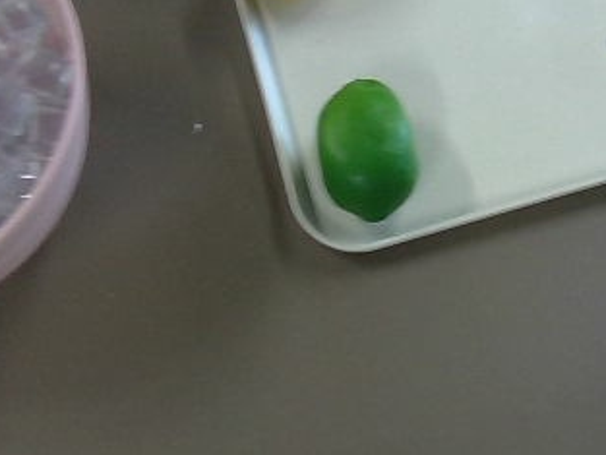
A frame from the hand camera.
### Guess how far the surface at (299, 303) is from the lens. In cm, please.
44.7 cm.

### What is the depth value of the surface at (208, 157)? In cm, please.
47.8 cm.

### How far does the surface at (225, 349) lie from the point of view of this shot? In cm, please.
44.1 cm.

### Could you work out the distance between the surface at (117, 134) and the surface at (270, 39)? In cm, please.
9.7 cm.

